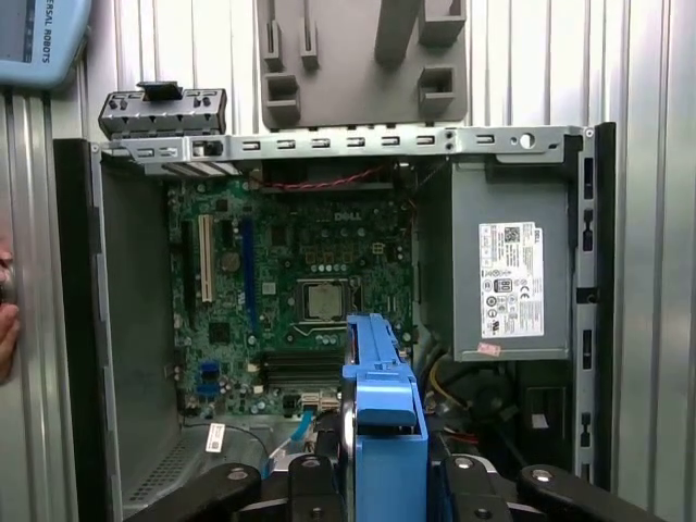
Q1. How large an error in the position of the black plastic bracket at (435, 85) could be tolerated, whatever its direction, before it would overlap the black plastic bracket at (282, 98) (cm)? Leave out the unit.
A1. 11.5

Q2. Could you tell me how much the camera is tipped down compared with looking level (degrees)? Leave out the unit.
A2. 88

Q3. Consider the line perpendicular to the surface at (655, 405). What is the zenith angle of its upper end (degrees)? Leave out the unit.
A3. 0

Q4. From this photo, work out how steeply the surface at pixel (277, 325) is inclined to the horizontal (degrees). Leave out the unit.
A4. 0

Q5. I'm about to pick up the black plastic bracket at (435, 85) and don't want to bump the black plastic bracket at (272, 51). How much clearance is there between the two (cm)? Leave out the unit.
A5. 13.3

